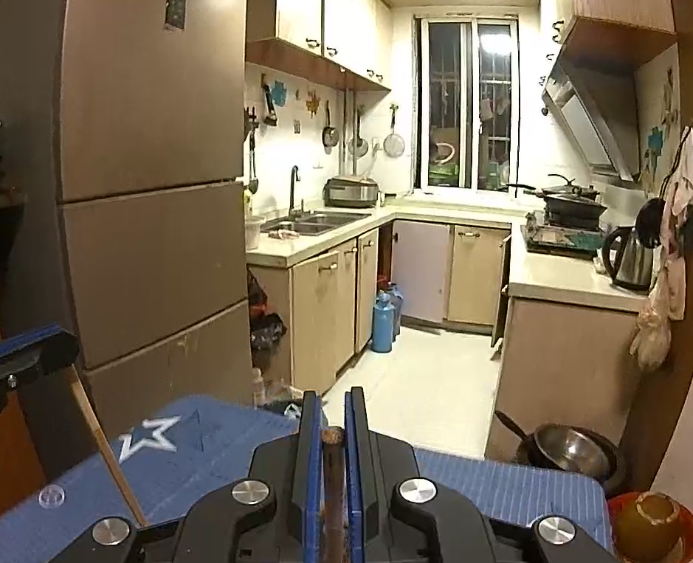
> Please compute the straight-line distance between point [136, 299] and point [525, 144]. (in metres) Number only.
2.94
> Please compute the straight-line distance between point [363, 105] and point [542, 189]. (in metres) Number only.
1.68
> Please compute the straight-line distance between point [465, 161] and point [180, 156]. (in metres) Number only.
2.70
> Okay, point [136, 299] versus point [363, 105]: which one's closer to the camera?
point [136, 299]
